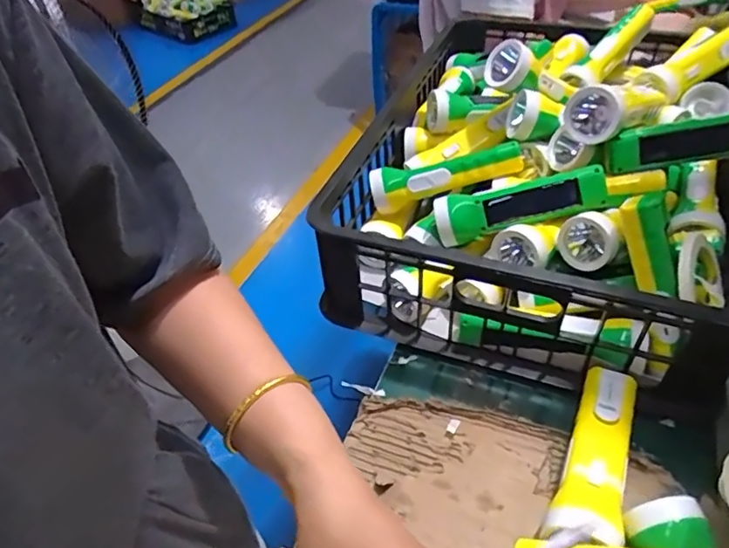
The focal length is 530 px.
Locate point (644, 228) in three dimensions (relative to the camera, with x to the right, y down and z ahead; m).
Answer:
(0.239, -0.039, 0.456)

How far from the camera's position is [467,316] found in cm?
50.8

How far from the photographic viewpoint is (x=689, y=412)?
485 millimetres

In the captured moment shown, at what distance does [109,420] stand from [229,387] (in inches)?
3.97

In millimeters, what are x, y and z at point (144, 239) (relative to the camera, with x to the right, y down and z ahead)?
(-129, -20, 314)

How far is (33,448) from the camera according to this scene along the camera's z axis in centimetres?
18.7

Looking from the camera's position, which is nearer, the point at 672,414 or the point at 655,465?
the point at 655,465

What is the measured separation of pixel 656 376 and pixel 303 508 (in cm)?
34.8

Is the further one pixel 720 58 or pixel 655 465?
pixel 720 58

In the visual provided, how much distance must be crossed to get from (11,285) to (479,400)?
41.5cm

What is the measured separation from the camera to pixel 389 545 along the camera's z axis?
0.909ft

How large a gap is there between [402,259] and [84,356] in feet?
1.028

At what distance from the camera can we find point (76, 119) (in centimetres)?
24.2

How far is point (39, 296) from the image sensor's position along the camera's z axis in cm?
19.3

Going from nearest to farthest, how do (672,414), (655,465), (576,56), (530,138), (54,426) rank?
(54,426), (655,465), (672,414), (530,138), (576,56)

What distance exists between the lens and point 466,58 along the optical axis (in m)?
0.796

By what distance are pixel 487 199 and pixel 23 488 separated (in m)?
0.458

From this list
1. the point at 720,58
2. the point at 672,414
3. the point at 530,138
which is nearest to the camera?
the point at 672,414

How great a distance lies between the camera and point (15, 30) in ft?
0.684

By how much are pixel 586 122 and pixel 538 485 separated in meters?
0.329

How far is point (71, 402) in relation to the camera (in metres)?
0.202

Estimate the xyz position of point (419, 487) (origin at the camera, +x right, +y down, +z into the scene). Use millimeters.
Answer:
(45, 177, 445)

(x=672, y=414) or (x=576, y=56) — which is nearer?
(x=672, y=414)
